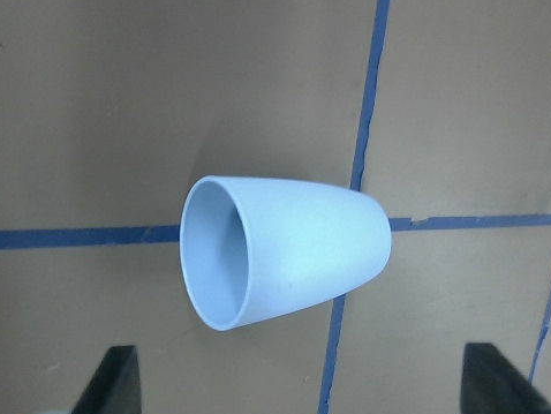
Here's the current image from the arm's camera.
the spot at (521,152)-the spot at (288,135) closer to camera:
the spot at (288,135)
distance between the spot at (500,177) and the spot at (288,135):
19.8 cm
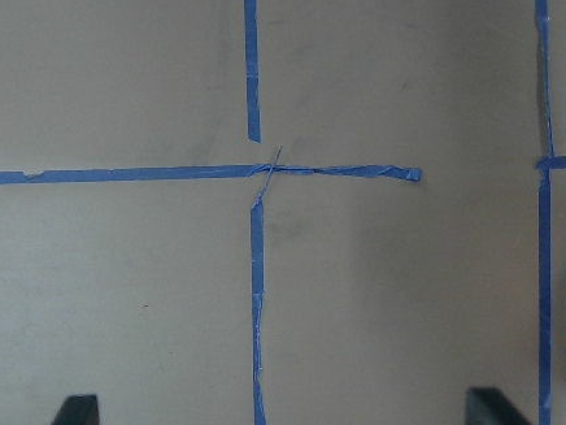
distance between the spot at (431,311) and the spot at (545,43):
23.9 cm
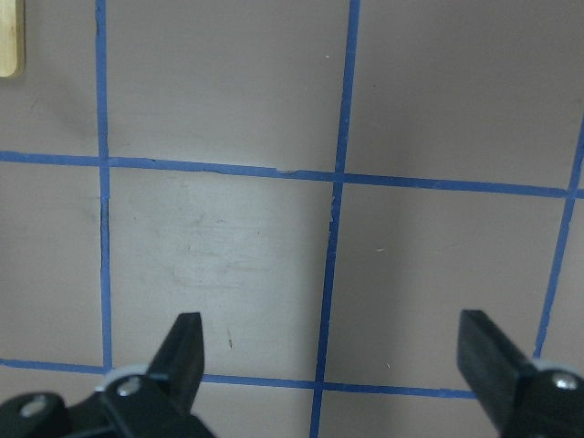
distance between the spot at (172,68) and the spot at (385,110):
21.3 cm
